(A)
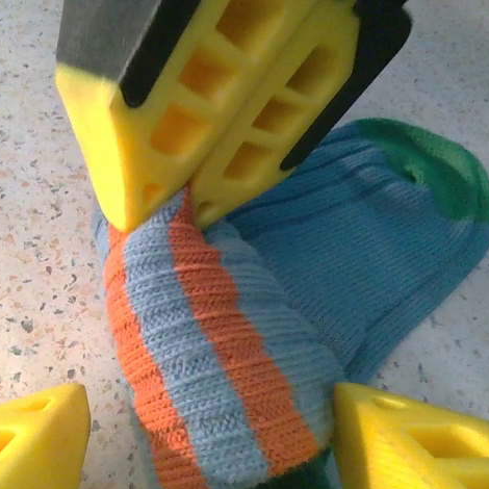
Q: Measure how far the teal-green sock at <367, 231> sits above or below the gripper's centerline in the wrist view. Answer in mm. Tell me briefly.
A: Nudge it 8 millimetres up.
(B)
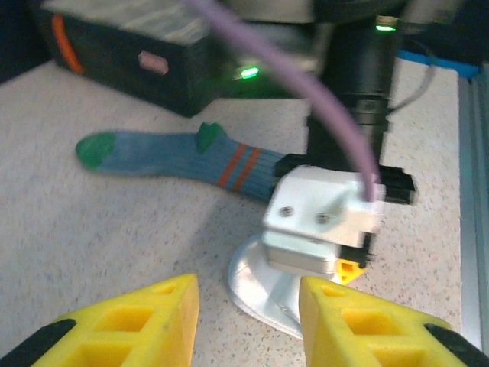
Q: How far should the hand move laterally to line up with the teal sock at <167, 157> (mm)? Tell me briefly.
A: Something like 104 millimetres to the left.
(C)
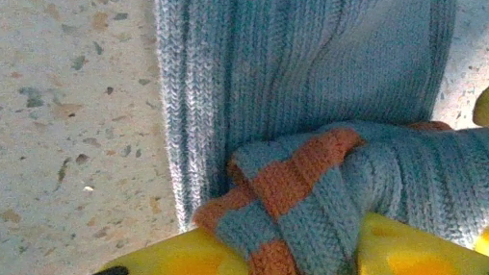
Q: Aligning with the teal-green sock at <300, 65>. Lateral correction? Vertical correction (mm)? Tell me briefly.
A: Correction is 1 millimetre to the left and 39 millimetres up.
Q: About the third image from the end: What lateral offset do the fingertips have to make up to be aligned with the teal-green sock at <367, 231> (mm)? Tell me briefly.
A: Maybe 65 millimetres to the right.
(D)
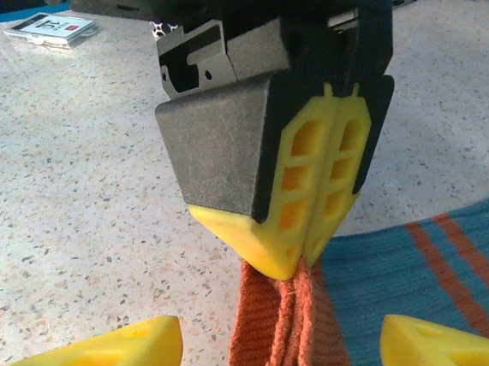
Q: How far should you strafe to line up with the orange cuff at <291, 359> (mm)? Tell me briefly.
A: About 4 millimetres to the right, I think.
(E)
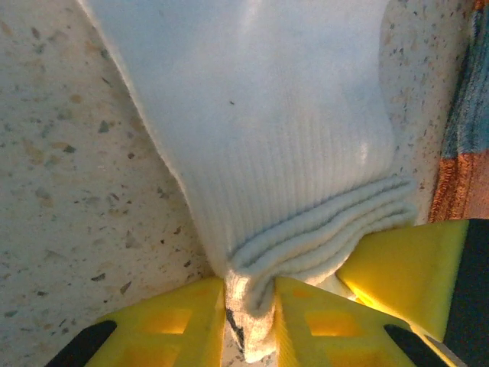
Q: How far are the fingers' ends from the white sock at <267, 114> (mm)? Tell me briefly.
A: About 54 millimetres straight-line.
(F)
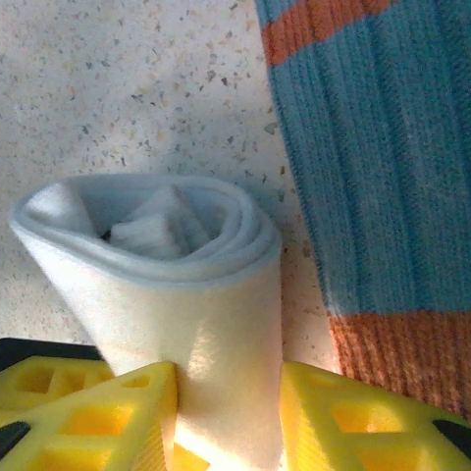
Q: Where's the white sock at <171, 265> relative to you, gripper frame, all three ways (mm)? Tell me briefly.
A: That's 12 millimetres to the left, 32 millimetres up and 1 millimetre forward.
